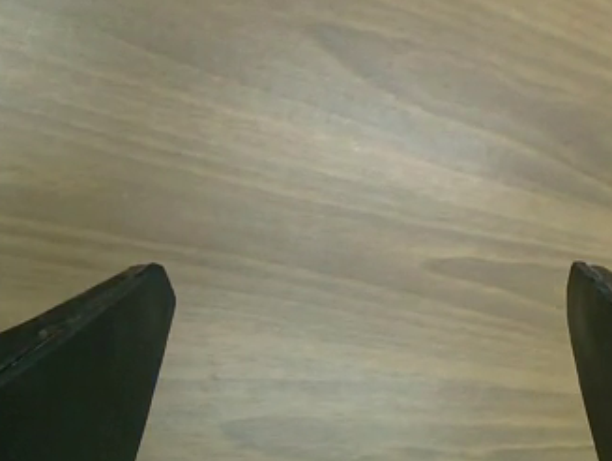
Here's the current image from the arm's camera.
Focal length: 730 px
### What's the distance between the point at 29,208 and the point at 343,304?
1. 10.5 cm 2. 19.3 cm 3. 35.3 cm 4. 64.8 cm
1.

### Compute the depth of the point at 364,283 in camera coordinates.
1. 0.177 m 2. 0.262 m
2.

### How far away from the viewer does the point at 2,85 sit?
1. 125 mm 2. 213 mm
2.

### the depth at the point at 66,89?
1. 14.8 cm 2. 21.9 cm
2.

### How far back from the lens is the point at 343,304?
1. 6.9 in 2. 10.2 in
2.

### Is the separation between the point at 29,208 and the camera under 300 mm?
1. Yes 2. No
1.

